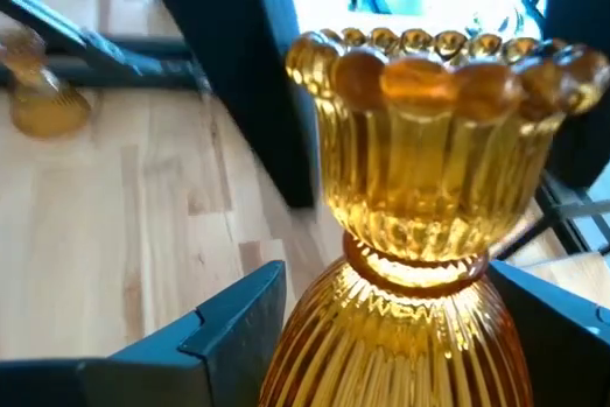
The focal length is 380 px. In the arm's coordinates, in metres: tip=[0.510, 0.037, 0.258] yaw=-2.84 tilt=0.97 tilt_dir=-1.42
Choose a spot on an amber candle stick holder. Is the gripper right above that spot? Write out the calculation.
Amber candle stick holder: at (444, 106)
Going straight down, the gripper lands at: (392, 275)
Error right in the picture ≈ -0.011 m, ignoring height (the point only appears right of the landing spot because of the viewpoint)
Error up in the picture ≈ -0.003 m
Picture right, in the arm's axes = (cos(yaw), sin(yaw)) = (cos(-2.84), sin(-2.84)) = (-0.955, -0.297)
Picture up, in the arm's axes = (-sin(yaw), cos(yaw)) = (0.297, -0.955)
Move = error right * picture right + error up * picture up = -0.011 * (-0.955, -0.297) + (-0.003) * (0.297, -0.955) = (0.010, 0.006) m
Goal = tip + move = (0.510, 0.037) + (0.010, 0.006) = (0.520, 0.043) m
Length of the move = sqrt(0.010^2 + 0.006^2) = 0.012 m
Lined up (within 0.02 m)? 0.012 < 0.02, so yes
